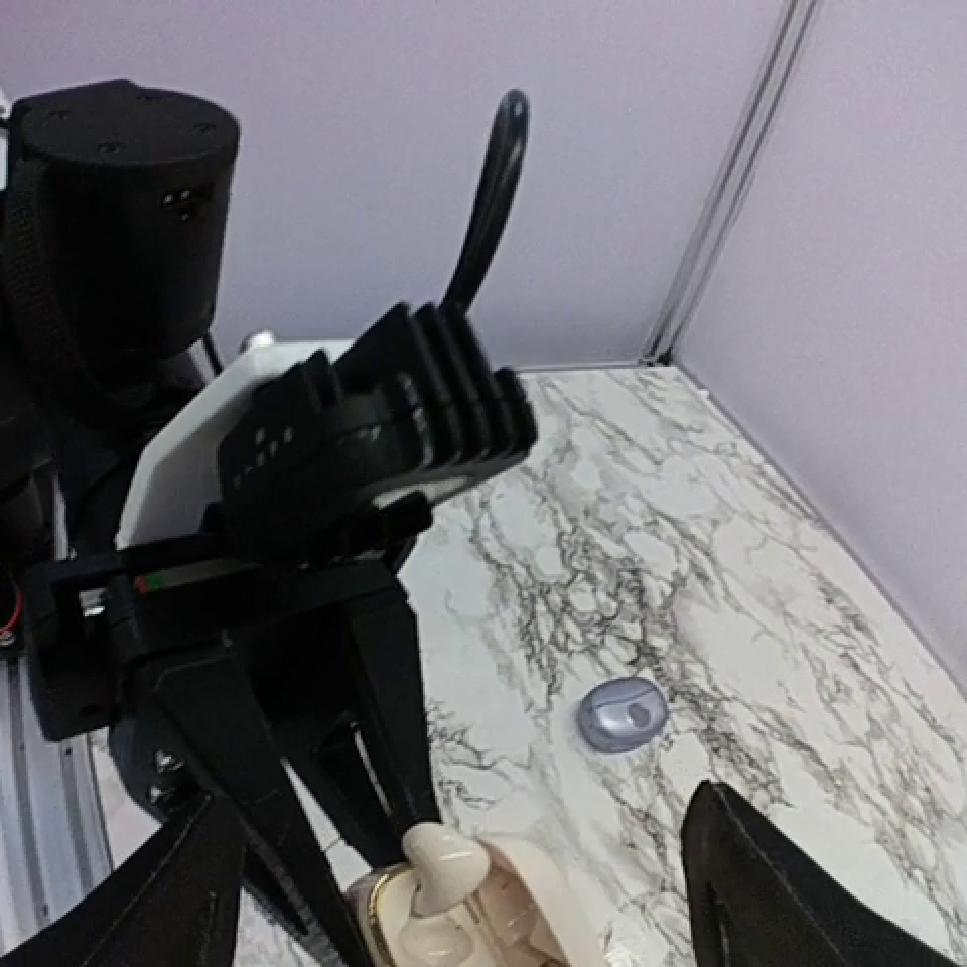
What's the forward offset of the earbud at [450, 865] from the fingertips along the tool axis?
0.015 m.

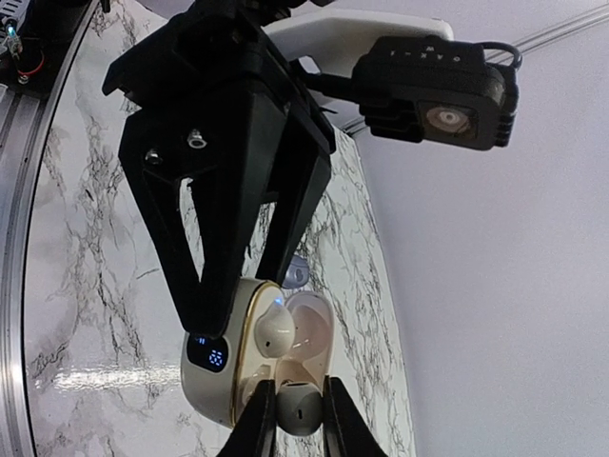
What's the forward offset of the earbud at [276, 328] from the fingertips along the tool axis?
0.013 m.

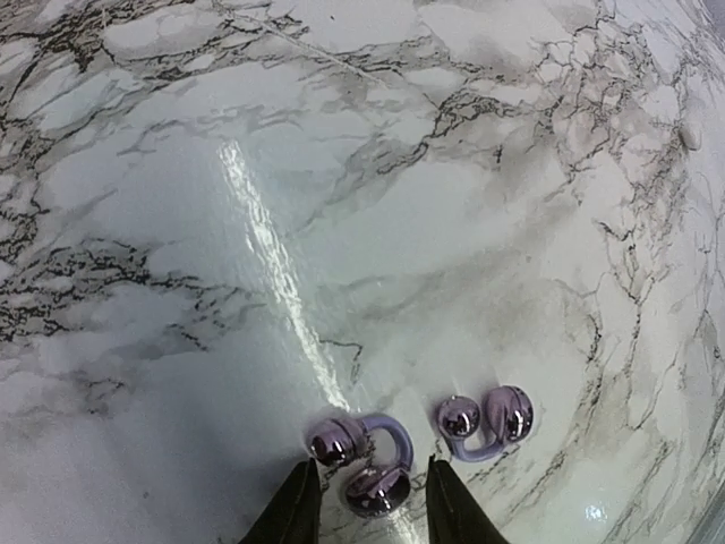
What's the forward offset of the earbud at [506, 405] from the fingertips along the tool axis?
0.016 m.

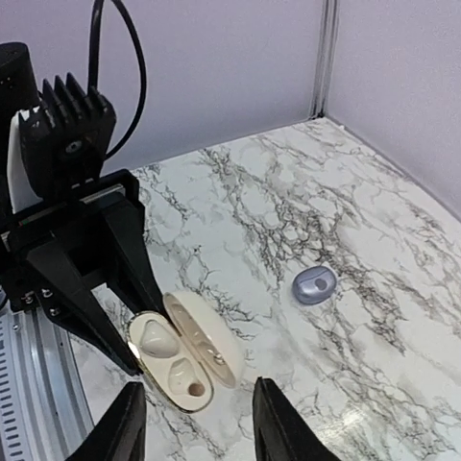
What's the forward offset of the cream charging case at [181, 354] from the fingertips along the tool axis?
0.042 m.

